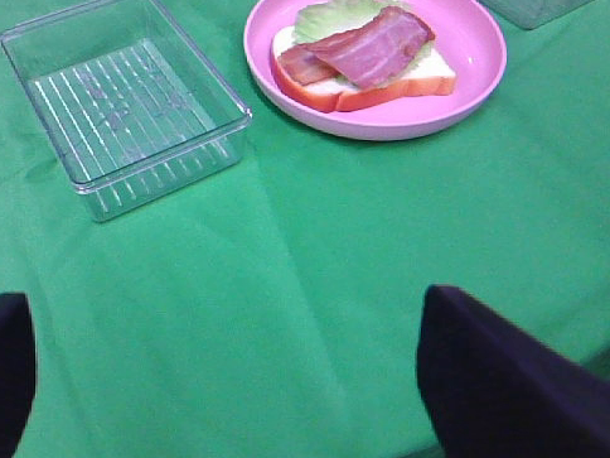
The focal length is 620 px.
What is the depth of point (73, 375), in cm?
36.7
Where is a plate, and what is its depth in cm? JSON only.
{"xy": [471, 46], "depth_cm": 52.9}
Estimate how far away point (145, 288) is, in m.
0.40
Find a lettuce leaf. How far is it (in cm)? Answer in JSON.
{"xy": [345, 13], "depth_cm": 54.0}
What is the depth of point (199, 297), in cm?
39.7
